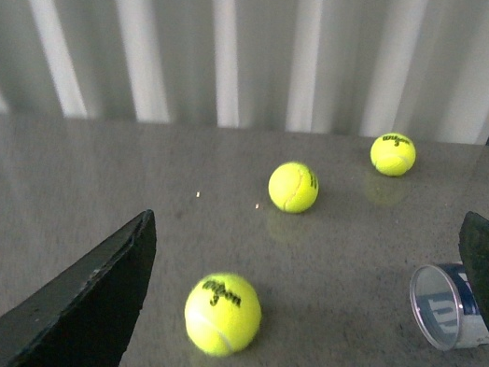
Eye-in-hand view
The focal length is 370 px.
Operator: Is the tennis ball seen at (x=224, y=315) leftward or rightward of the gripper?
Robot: left
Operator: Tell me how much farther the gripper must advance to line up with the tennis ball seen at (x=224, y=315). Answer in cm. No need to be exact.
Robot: 12 cm
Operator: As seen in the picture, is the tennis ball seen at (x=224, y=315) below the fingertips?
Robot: yes
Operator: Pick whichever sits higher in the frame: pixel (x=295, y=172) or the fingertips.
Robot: pixel (x=295, y=172)
